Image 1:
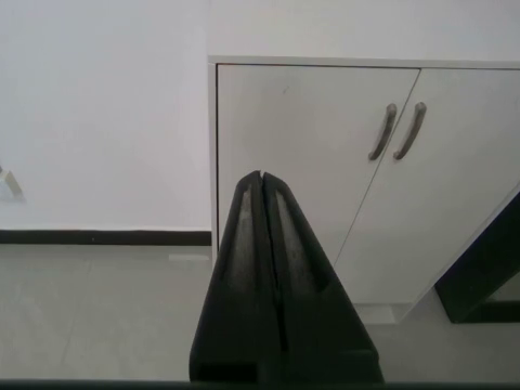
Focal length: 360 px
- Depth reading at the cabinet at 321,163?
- approx. 52.2 cm
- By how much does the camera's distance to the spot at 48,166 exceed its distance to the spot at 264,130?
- approx. 37.1 cm
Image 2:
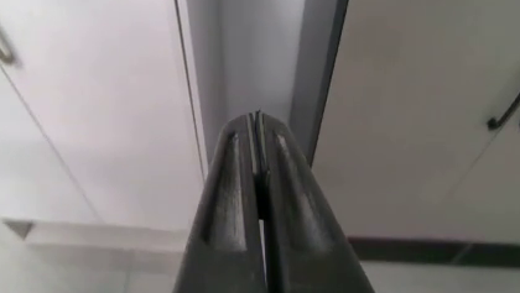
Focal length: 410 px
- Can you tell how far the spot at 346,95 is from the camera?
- approx. 60.7 cm
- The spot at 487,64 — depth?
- approx. 57.3 cm
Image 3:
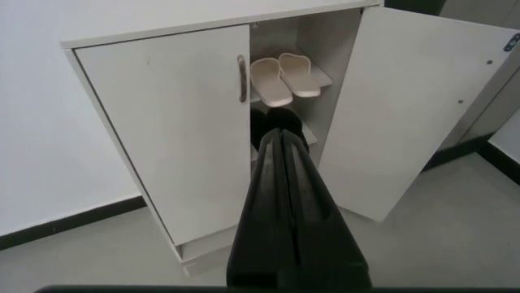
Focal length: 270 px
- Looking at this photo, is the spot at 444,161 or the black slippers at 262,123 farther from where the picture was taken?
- the spot at 444,161
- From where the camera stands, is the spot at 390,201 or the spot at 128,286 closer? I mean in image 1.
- the spot at 390,201
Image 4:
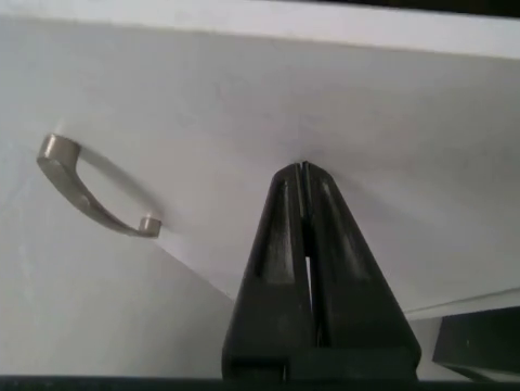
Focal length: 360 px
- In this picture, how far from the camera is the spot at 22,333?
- approx. 80.7 cm
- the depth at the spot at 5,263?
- approx. 87.0 cm
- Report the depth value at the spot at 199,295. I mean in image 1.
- approx. 99.4 cm
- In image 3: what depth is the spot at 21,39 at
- approx. 53.0 cm
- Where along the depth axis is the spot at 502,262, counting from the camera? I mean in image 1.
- approx. 81.2 cm
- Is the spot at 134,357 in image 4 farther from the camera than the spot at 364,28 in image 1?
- yes
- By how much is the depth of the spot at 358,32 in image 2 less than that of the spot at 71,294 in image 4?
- 31.5 cm
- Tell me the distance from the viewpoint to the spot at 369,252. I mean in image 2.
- approx. 102.9 cm
